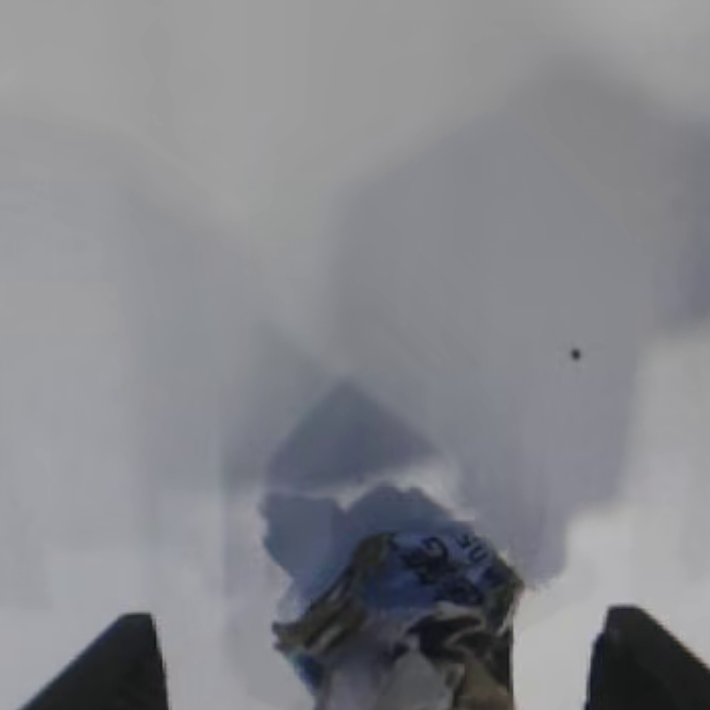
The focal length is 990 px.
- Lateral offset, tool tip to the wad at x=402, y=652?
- right: 0.4 cm
